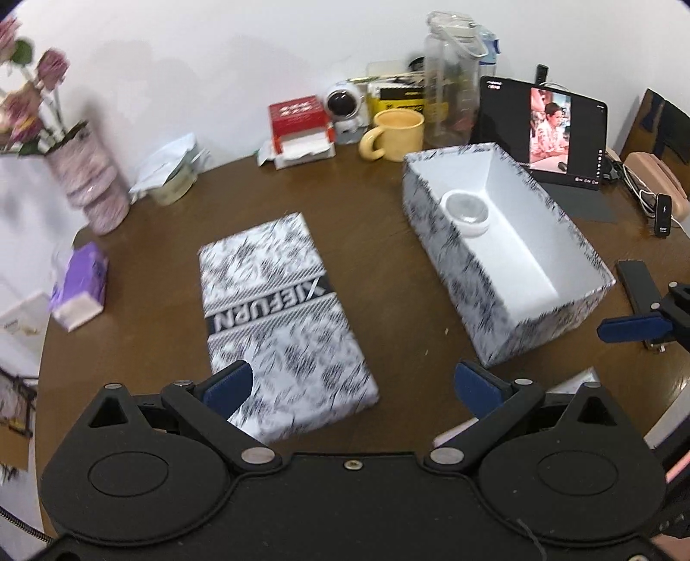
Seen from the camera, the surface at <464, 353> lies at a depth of 34.6 centimeters.
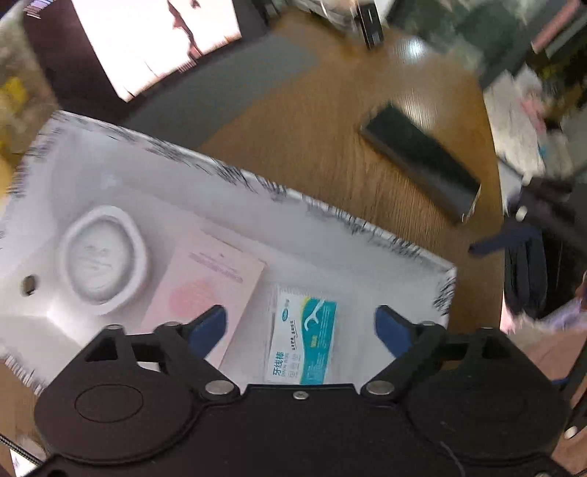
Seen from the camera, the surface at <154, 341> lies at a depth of 8.4 centimeters.
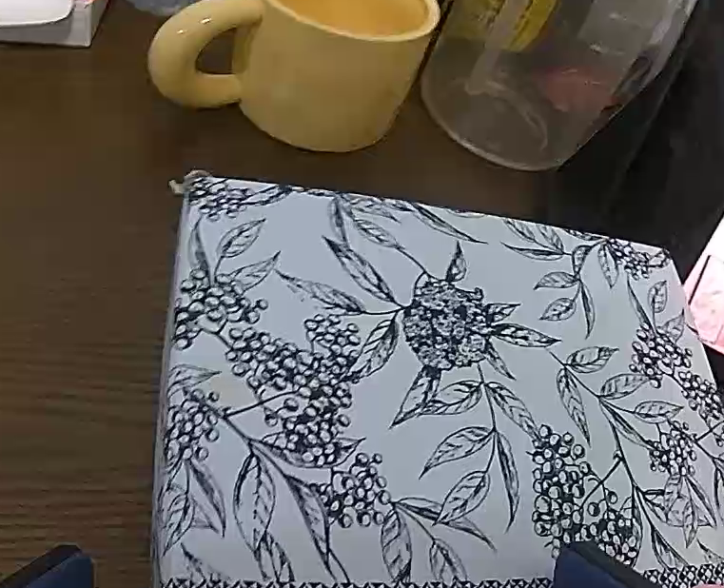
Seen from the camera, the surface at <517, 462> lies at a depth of 15.9 centimeters.
